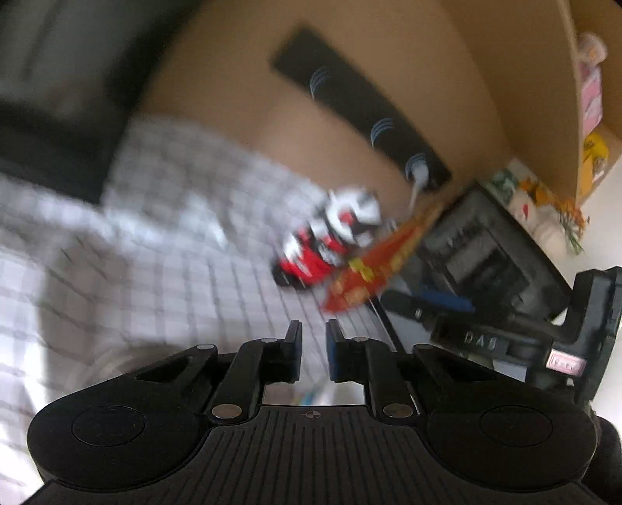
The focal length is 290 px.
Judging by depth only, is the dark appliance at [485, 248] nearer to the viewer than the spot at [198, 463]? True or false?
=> false
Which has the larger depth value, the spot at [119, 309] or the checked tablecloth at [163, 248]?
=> the checked tablecloth at [163, 248]
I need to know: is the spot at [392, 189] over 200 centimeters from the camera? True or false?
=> false
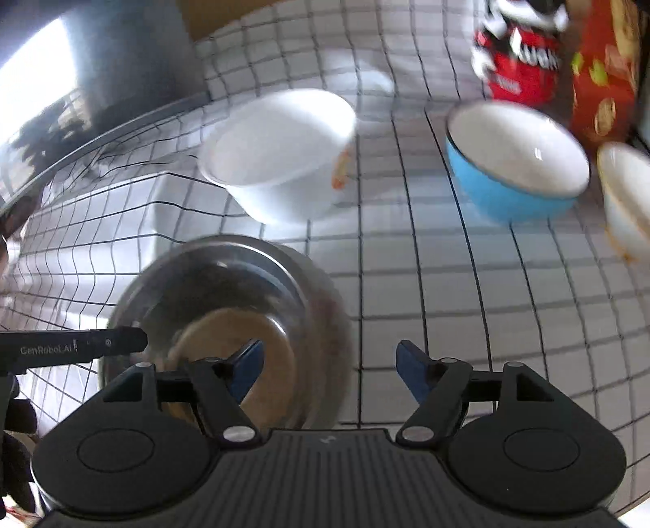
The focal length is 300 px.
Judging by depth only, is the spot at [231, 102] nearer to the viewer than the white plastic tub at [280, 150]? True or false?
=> false
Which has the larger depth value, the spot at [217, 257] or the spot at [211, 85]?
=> the spot at [211, 85]
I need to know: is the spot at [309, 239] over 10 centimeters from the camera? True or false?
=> true
